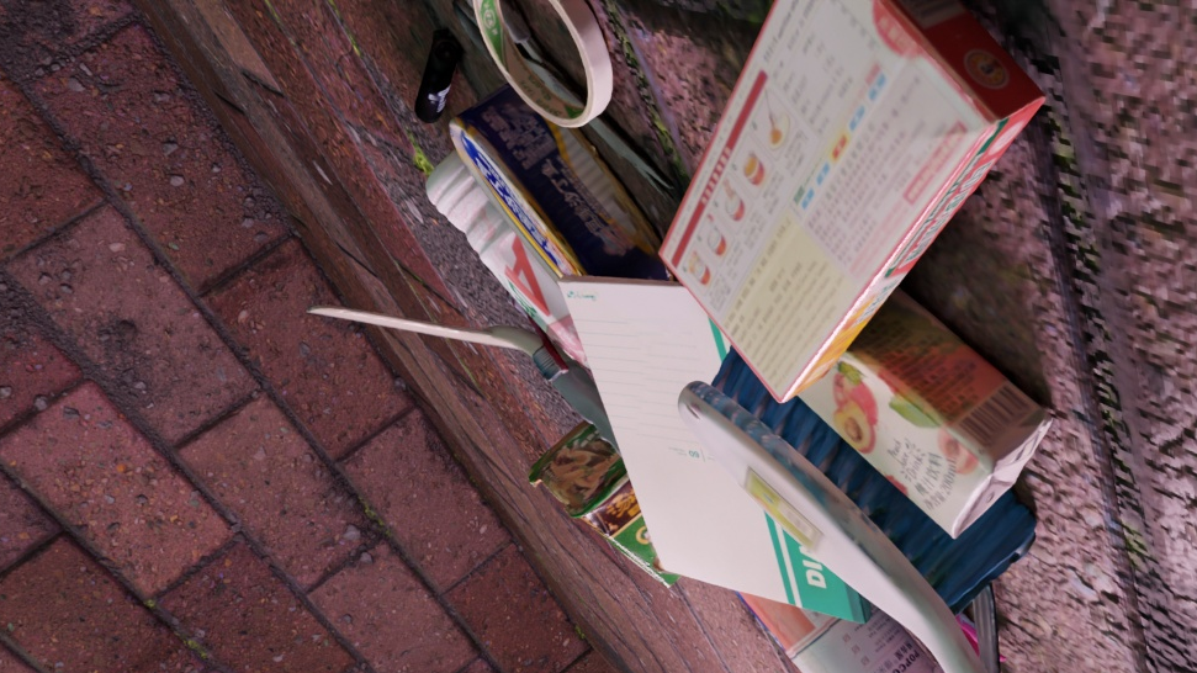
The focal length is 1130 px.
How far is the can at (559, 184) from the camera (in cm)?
64.5
